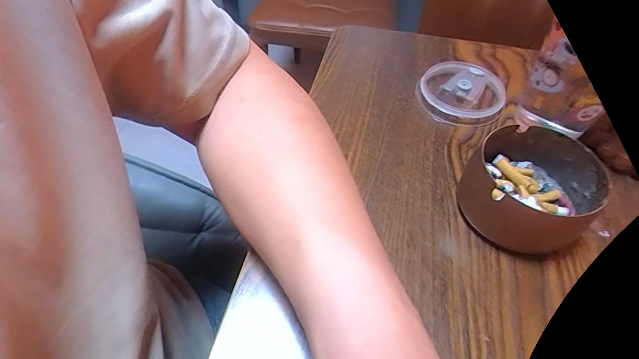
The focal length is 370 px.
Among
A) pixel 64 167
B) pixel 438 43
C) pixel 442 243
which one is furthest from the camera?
pixel 438 43

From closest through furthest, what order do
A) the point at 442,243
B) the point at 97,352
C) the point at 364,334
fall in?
1. the point at 364,334
2. the point at 97,352
3. the point at 442,243

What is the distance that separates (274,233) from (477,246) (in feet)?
0.509

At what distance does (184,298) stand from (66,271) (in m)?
0.236

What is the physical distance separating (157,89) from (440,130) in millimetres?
243

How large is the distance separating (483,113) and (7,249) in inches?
13.84

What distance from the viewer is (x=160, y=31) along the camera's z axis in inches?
8.47

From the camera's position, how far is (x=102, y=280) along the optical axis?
21.5 centimetres

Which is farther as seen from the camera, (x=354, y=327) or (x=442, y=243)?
(x=442, y=243)

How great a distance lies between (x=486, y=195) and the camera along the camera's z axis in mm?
250

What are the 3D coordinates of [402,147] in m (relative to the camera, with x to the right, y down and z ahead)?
(0.074, -0.028, 0.328)

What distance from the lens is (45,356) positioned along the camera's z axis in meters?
0.188

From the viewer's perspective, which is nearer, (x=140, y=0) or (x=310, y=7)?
(x=140, y=0)

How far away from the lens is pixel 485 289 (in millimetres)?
246

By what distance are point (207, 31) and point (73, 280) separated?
0.561 feet

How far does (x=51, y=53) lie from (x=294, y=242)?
0.149 meters

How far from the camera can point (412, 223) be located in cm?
27.5

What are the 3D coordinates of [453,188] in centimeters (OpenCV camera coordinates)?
(10.9, 0.7, 29.8)

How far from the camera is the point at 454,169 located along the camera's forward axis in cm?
31.2

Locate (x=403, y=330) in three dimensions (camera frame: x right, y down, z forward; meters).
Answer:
(0.037, 0.067, 0.162)

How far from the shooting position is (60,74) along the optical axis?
18.0cm

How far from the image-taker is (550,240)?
0.247 meters

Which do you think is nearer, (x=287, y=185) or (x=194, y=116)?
(x=287, y=185)
